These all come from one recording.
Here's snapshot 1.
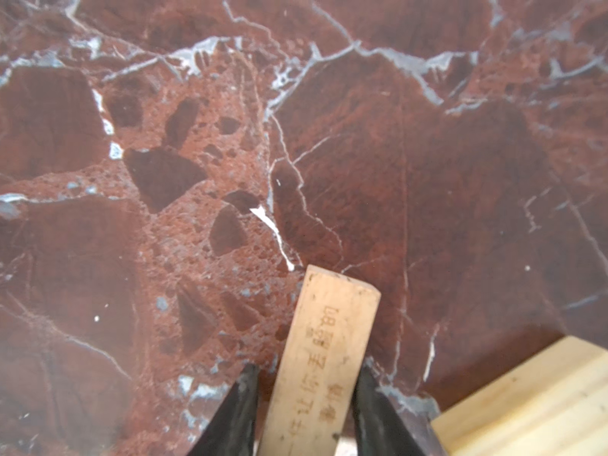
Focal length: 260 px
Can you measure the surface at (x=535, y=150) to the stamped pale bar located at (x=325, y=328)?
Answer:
0.099 m
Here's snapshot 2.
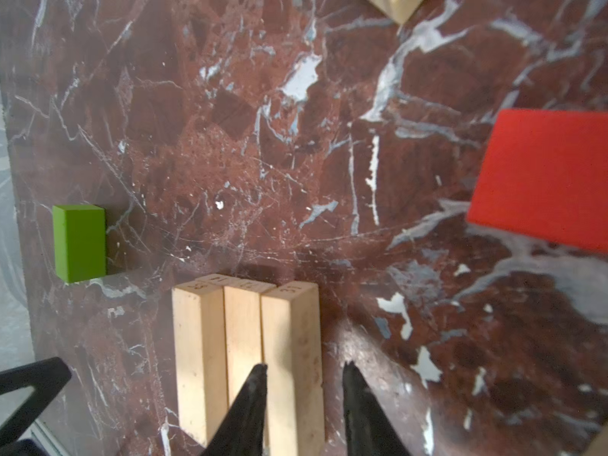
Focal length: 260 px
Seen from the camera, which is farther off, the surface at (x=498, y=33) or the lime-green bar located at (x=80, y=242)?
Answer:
The lime-green bar located at (x=80, y=242)
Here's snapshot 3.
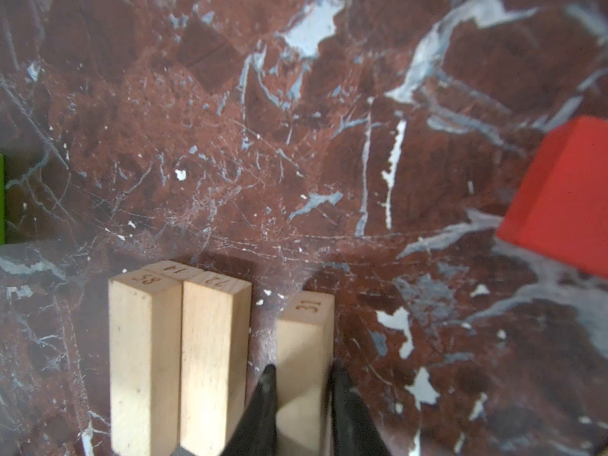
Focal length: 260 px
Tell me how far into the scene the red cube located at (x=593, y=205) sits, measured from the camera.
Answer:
0.058 m
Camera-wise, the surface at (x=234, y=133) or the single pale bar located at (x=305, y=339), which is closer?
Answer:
The single pale bar located at (x=305, y=339)
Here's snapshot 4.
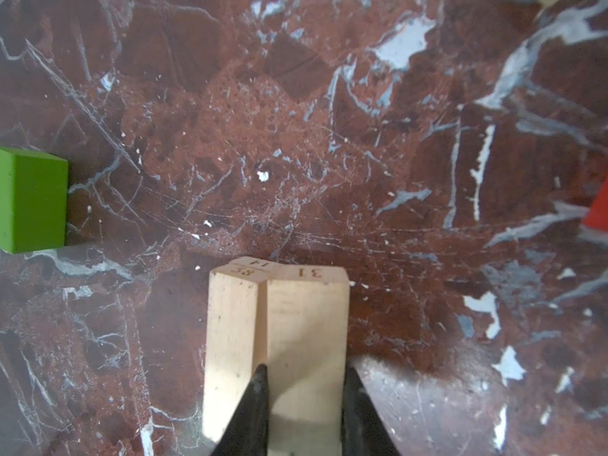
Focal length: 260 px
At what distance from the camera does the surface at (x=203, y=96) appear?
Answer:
0.137 m
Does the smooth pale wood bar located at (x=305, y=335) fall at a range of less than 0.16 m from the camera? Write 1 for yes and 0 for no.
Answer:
1
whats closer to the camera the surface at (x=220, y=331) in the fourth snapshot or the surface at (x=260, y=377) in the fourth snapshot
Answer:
The surface at (x=260, y=377) in the fourth snapshot
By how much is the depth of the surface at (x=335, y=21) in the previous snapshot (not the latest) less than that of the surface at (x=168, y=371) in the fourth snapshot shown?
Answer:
0.077 m
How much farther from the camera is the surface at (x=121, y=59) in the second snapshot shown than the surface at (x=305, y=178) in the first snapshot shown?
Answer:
0.101 m
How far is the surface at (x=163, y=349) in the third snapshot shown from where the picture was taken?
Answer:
0.101 m
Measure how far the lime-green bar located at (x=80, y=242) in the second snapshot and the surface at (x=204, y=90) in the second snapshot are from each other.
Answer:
0.177 m
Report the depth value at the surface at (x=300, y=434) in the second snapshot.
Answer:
0.106 m
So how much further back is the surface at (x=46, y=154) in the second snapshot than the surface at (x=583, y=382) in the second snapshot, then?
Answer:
0.232 m
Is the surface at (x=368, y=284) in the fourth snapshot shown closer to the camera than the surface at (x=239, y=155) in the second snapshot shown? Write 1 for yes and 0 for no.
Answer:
1
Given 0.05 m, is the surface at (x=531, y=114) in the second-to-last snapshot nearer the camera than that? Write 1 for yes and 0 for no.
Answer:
0
